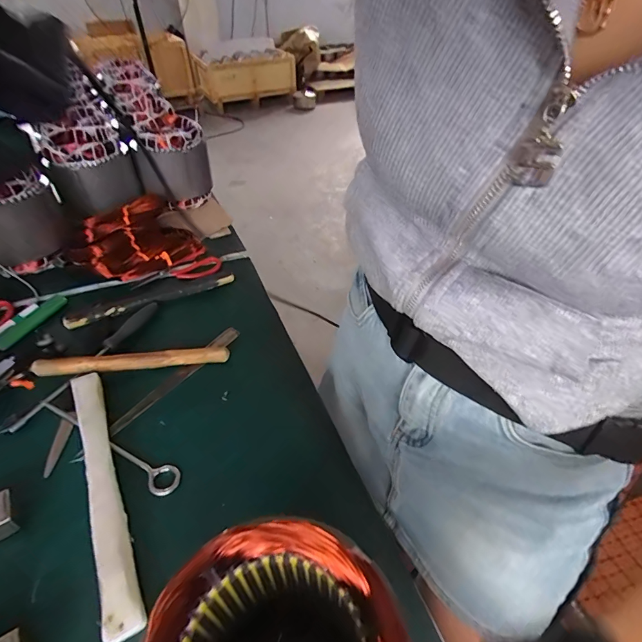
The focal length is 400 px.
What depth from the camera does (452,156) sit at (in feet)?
0.598

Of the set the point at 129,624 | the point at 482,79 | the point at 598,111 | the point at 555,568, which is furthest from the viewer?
the point at 555,568

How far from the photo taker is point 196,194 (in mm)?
914

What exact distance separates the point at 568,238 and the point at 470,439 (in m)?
0.232

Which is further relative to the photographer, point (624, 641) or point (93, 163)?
point (93, 163)

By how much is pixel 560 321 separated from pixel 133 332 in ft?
1.799

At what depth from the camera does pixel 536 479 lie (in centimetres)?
35.1

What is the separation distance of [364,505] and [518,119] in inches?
18.69

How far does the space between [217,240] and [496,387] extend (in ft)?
2.071

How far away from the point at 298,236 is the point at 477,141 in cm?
187.8

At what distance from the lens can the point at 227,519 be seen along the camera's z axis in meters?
0.455

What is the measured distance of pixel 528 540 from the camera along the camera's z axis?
37.9 cm

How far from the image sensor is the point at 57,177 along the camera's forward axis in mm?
681

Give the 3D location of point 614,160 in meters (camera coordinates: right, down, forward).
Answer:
(0.106, -0.058, 0.146)

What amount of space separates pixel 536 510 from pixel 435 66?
370 mm

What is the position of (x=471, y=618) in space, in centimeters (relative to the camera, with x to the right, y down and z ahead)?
(16.1, 31.9, 43.2)

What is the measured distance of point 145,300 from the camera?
638 mm

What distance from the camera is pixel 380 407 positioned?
1.370ft

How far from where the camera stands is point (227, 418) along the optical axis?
514 millimetres

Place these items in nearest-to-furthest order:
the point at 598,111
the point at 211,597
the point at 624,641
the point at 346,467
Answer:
the point at 598,111
the point at 624,641
the point at 211,597
the point at 346,467

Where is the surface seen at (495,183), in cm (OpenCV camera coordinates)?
(7.6, -6.0, 17.6)

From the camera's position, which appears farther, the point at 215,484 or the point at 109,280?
the point at 109,280

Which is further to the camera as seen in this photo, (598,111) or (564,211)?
(564,211)
